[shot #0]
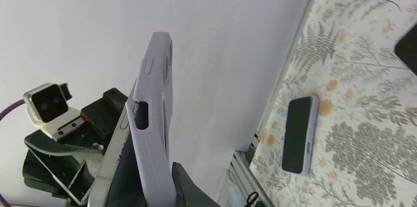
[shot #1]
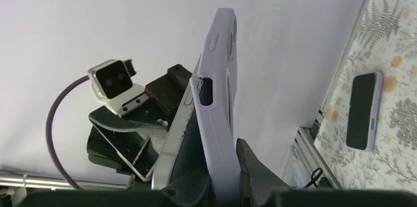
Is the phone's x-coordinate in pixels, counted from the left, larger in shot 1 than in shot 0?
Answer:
yes
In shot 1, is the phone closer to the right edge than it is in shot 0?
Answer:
yes
